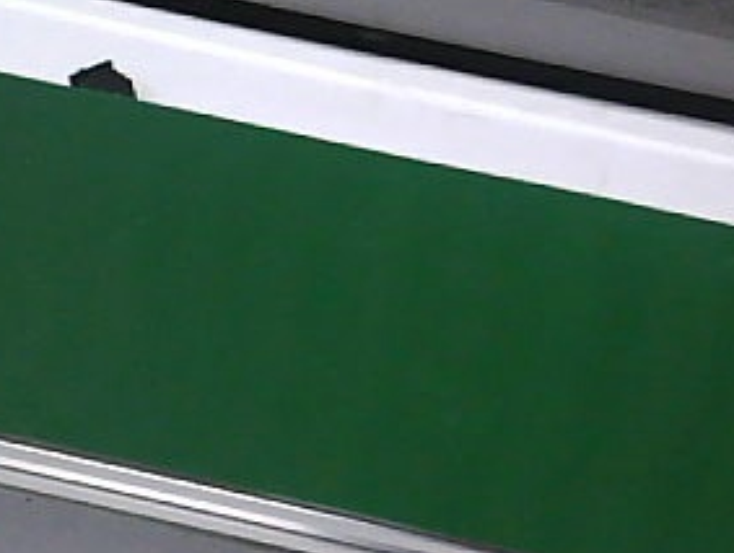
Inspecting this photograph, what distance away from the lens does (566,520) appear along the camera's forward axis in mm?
337

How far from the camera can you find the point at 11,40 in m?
0.595

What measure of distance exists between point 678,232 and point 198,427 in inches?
6.82

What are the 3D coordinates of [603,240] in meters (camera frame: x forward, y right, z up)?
(0.416, 0.077, 0.012)

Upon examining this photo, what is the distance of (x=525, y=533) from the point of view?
1.094 ft

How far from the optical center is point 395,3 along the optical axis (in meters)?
0.587

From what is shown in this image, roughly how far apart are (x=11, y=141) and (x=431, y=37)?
23.0 centimetres

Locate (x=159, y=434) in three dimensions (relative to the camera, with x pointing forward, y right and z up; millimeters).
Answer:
(349, -56, -43)

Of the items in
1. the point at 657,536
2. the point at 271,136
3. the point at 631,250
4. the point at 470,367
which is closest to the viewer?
the point at 657,536

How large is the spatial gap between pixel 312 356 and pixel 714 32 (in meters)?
0.274

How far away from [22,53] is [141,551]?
27.4 centimetres

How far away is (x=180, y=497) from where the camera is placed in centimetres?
34.3

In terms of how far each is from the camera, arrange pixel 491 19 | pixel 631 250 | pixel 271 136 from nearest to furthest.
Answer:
pixel 631 250
pixel 271 136
pixel 491 19

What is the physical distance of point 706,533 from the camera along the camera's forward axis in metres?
0.336

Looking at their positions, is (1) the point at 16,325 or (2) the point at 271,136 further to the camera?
(2) the point at 271,136

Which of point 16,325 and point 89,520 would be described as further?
point 89,520

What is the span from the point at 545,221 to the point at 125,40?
263mm

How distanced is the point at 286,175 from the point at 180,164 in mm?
35

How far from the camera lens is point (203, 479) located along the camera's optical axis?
0.340 m

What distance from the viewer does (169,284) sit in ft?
1.282

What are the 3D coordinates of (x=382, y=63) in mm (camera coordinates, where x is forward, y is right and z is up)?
(599, 7, 99)

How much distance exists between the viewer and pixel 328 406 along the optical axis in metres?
0.359

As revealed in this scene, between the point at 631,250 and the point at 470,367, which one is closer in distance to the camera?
the point at 470,367
